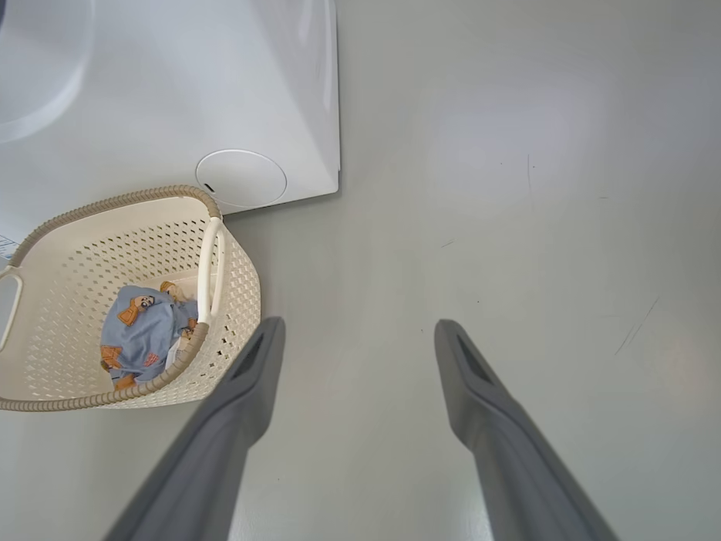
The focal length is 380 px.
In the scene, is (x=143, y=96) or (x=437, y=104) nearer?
(x=143, y=96)

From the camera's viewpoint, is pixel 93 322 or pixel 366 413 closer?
pixel 366 413

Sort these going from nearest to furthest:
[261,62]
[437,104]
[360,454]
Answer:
[261,62] → [360,454] → [437,104]

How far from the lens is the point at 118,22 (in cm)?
27.7

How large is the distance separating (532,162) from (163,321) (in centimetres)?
47.3

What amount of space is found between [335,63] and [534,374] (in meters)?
0.53

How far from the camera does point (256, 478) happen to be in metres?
0.39

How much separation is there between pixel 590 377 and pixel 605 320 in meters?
0.06

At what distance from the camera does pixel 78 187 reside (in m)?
0.45

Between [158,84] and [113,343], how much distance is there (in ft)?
0.95

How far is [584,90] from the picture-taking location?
19.41 inches

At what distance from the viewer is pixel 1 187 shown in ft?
1.42

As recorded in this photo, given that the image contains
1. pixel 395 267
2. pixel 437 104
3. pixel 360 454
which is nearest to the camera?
pixel 360 454

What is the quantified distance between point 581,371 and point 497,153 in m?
0.27

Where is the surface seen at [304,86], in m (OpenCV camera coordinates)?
(-0.056, -0.188, 0.384)

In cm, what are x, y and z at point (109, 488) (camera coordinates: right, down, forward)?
(-29.0, 25.2, 42.3)

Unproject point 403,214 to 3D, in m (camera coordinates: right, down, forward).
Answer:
(0.055, -0.071, 0.478)

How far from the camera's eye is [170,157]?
0.41 m

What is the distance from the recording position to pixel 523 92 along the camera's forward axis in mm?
515

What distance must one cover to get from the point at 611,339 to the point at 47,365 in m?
0.61

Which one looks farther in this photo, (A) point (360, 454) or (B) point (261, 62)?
(A) point (360, 454)

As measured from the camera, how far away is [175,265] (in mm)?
507

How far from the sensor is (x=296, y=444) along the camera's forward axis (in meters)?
0.39
